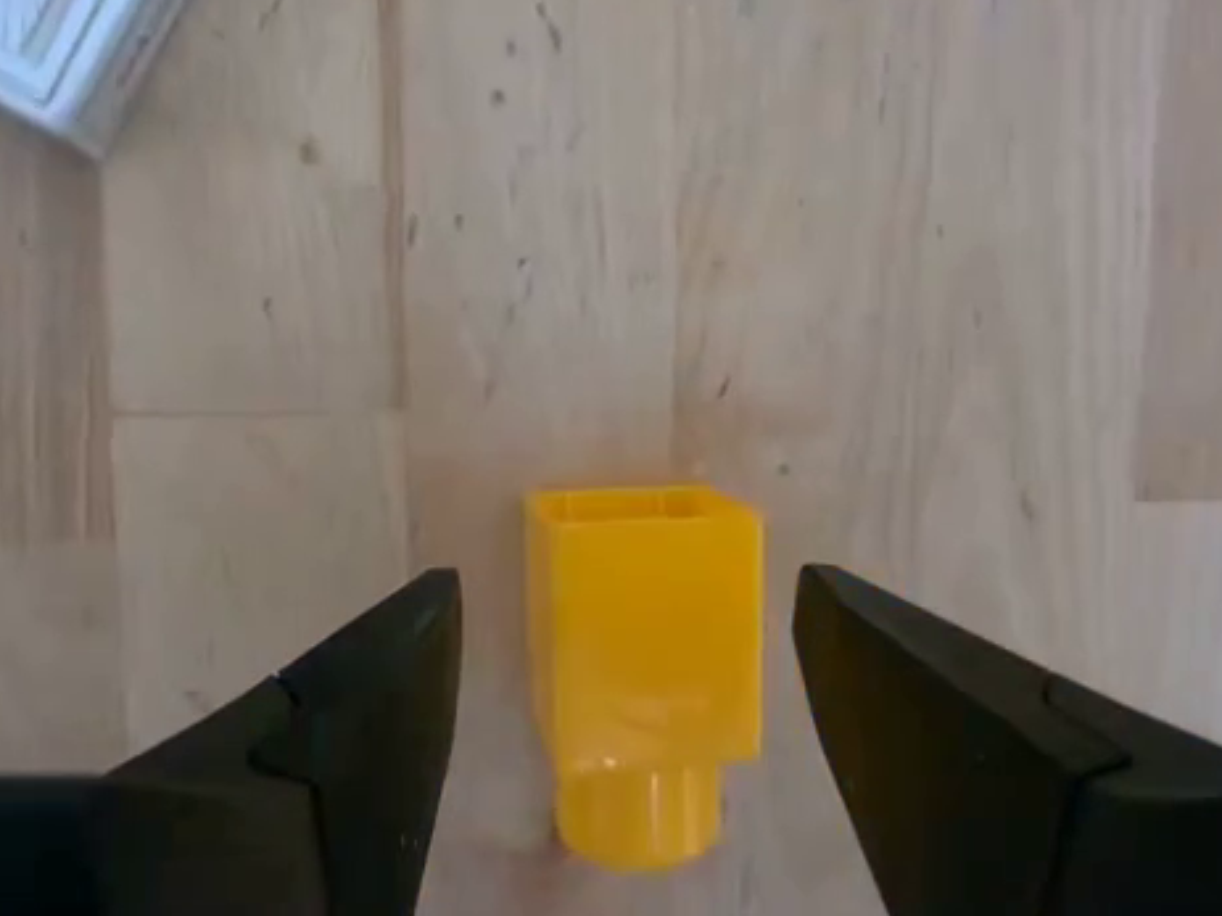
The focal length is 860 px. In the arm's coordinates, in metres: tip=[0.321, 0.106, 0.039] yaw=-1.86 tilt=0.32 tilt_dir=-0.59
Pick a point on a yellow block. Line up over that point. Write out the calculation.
Yellow block: at (640, 663)
Where the gripper would land: (613, 584)
Offset right in the picture ~ 0.003 m
Offset up in the picture ~ -0.012 m
Picture right, in the arm's axes = (cos(yaw), sin(yaw)) = (cos(-1.86), sin(-1.86)) = (-0.285, -0.958)
Picture up, in the arm's axes = (-sin(yaw), cos(yaw)) = (0.958, -0.285)
Move = offset right * picture right + offset up * picture up = 0.003 * (-0.285, -0.958) + (-0.012) * (0.958, -0.285) = (-0.012, 0.001) m
Goal = tip + move = (0.321, 0.106) + (-0.012, 0.001) = (0.309, 0.107) m
Distance to move = sqrt((-0.012)**2 + 0.001**2) = 0.012 m
Lined up to begin with (within 0.02 m)? 0.012 < 0.02, so yes
